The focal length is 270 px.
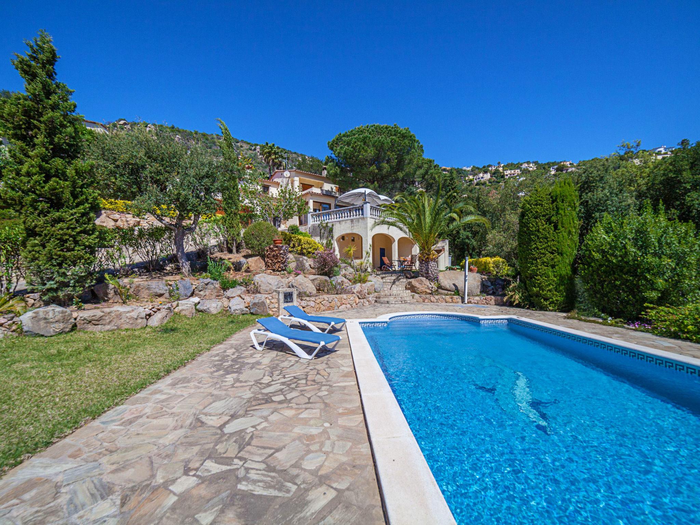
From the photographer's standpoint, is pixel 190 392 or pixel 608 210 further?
pixel 608 210

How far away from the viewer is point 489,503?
2518 millimetres

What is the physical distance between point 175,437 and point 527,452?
4.01 metres

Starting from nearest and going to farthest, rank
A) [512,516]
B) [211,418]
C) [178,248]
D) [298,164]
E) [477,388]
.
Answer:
1. [512,516]
2. [211,418]
3. [477,388]
4. [178,248]
5. [298,164]

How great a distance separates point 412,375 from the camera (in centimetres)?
537

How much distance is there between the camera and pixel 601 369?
5625mm

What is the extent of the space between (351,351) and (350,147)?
2595 centimetres

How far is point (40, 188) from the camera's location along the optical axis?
686cm

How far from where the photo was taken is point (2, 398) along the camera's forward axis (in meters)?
3.65

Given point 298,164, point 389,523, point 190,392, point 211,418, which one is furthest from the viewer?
point 298,164

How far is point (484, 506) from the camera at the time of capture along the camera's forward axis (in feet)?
8.16

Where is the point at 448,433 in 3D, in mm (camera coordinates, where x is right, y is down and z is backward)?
(1300, 2260, -3562)

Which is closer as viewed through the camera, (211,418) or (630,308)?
(211,418)

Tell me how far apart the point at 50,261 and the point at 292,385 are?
304 inches

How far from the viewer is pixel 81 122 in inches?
321

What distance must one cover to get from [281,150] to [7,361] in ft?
126

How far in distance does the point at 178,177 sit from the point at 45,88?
11.6ft

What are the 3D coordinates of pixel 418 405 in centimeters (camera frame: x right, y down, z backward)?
(107, 224, -425)

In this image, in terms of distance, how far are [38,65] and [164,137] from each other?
3049 millimetres

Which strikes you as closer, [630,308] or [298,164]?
[630,308]

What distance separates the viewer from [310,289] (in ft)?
37.0

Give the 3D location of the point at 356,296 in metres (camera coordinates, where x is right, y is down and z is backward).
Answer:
(0.30, 1.56, -12.29)

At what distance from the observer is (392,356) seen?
6.51 meters
